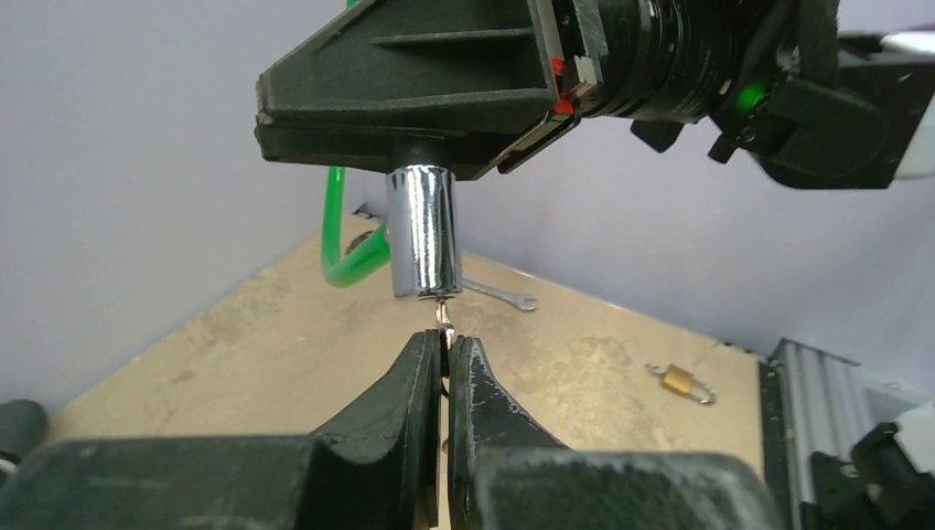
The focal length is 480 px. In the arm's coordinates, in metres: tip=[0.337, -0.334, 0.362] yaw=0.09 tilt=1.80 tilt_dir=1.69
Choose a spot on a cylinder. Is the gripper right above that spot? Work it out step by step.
Cylinder: at (420, 182)
Spot straight below the gripper: (450, 345)
Error right in the picture: about -0.013 m
Error up in the picture: about 0.024 m
Picture right, in the arm's axes = (cos(yaw), sin(yaw)) = (cos(0.09), sin(0.09)) = (0.996, 0.090)
Picture up, in the arm's axes = (-sin(yaw), cos(yaw)) = (-0.090, 0.996)
Move = error right * picture right + error up * picture up = -0.013 * (0.996, 0.090) + 0.024 * (-0.090, 0.996) = (-0.015, 0.023) m
Target = tip + move = (0.337, -0.334) + (-0.015, 0.023) = (0.322, -0.311) m
Length of the move = sqrt((-0.015)^2 + 0.023^2) = 0.027 m
Lined up (within 0.02 m)? 0.027 >= 0.02, so no
